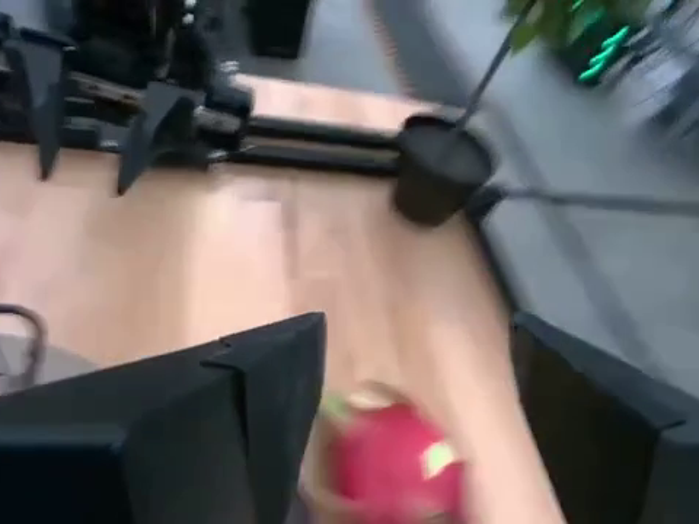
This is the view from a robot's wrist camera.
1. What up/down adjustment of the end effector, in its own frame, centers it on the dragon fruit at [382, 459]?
18.6 centimeters down
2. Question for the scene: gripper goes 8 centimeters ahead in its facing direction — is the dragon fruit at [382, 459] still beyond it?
yes
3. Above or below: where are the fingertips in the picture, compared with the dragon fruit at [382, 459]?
above
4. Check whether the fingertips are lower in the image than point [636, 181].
yes
